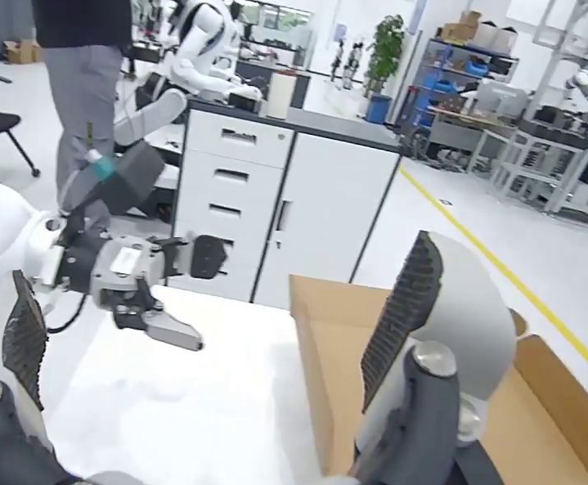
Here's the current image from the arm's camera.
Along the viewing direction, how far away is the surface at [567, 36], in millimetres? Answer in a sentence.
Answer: The surface at [567, 36] is at a depth of 4641 millimetres.
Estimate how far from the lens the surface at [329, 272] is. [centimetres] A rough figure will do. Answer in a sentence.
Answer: From the viewpoint of this photo, the surface at [329, 272] is 154 centimetres away.
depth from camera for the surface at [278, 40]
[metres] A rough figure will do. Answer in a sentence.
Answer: The surface at [278, 40] lies at roughly 6.14 metres from the camera.
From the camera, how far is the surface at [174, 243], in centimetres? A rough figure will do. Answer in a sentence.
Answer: Measured from the camera, the surface at [174, 243] is 39 centimetres away.
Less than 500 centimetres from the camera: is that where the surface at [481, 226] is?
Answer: yes
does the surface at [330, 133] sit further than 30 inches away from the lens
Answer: yes
